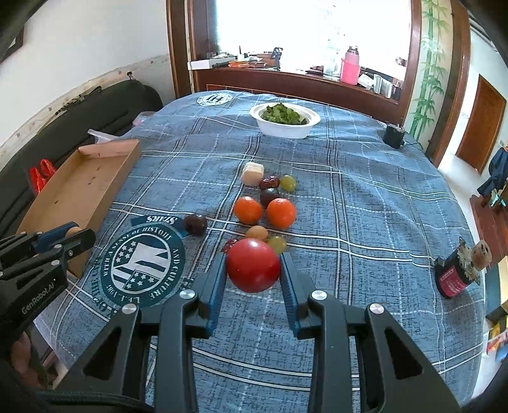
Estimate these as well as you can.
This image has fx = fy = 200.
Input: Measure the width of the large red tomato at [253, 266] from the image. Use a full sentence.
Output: The large red tomato at [253, 266] has a width of 3.0cm.
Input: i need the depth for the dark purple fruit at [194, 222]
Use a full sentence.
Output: The range from the camera to the dark purple fruit at [194, 222] is 21.8cm.
